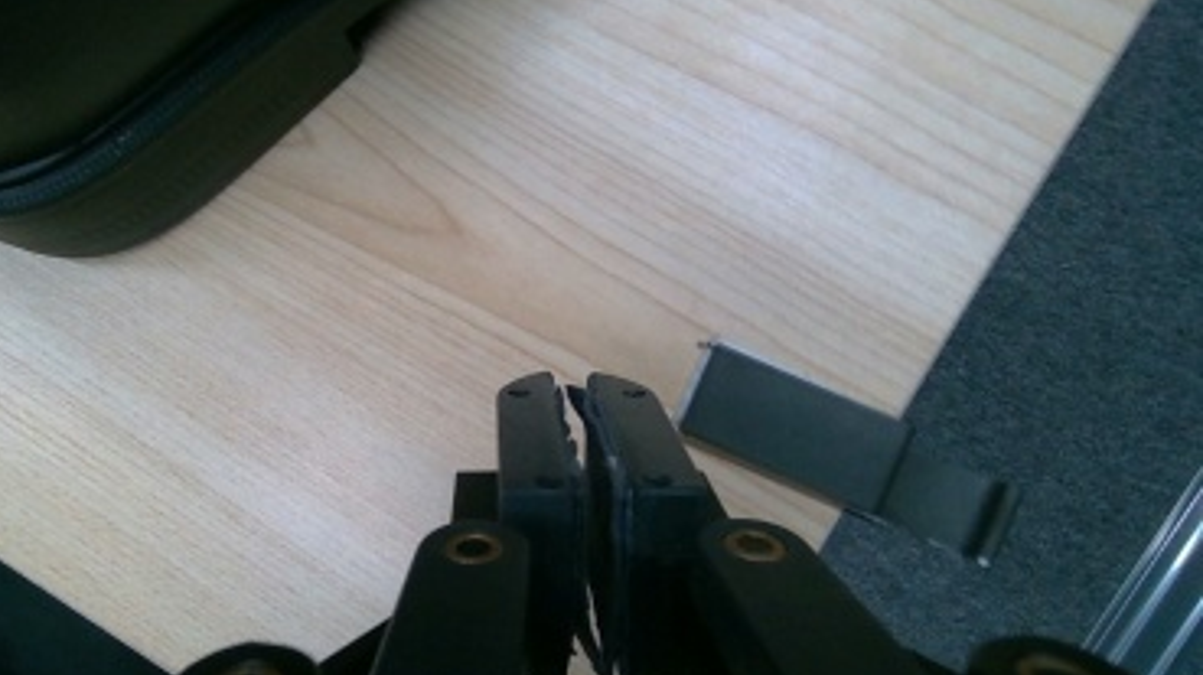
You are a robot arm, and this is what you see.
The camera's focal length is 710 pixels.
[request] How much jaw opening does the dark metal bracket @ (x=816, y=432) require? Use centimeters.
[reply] 2.1 cm
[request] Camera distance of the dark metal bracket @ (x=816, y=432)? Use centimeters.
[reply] 14.6 cm
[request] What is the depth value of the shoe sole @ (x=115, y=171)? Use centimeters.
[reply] 13.2 cm
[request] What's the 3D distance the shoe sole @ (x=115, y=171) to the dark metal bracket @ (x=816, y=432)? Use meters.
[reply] 0.146 m
